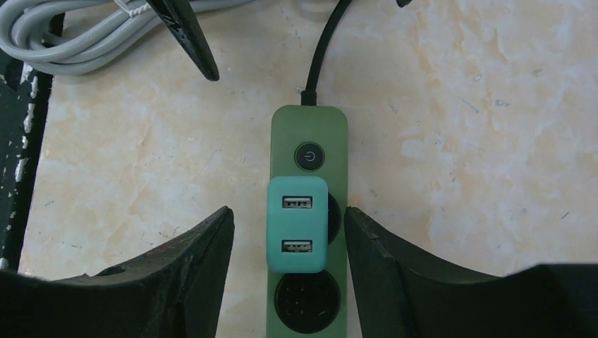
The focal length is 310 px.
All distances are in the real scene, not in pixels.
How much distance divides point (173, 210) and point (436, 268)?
0.553 ft

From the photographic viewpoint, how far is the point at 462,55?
22.1 centimetres

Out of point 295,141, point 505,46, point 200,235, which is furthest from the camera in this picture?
point 505,46

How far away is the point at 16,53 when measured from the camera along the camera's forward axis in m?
0.171

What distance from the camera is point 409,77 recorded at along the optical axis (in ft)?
0.710

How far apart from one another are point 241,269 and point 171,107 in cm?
11.7

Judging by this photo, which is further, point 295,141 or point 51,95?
point 51,95

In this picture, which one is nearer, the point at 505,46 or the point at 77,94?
the point at 77,94

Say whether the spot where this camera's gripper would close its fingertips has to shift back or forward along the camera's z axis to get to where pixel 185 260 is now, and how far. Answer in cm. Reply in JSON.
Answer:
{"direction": "back", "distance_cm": 6.6}

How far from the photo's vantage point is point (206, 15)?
0.692ft

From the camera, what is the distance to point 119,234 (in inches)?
7.62

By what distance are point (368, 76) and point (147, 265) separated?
0.186 m

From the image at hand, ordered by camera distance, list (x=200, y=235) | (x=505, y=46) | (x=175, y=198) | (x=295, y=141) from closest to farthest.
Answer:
(x=200, y=235), (x=295, y=141), (x=175, y=198), (x=505, y=46)

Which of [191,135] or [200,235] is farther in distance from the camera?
[191,135]

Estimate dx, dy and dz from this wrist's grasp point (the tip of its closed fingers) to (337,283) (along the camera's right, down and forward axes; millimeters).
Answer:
(25, 43, 22)

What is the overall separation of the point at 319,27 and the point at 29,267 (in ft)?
0.806

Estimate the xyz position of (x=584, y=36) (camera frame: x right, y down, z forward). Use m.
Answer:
(0.216, -0.102, 0.229)

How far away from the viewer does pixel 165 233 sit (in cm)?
19.5

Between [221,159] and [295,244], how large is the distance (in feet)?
0.327

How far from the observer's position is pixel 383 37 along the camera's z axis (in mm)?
218

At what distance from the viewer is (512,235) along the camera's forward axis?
21.1cm

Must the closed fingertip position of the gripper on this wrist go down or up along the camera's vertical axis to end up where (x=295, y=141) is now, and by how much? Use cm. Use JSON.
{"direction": "up", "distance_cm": 3.8}

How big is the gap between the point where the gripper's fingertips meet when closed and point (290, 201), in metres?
0.024

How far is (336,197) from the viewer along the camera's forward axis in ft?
0.580

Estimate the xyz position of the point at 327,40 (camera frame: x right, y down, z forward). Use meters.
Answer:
(0.020, -0.091, 0.211)

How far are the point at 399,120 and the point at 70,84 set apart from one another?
224 mm

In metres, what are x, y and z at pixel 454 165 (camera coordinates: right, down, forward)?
(0.109, -0.004, 0.213)
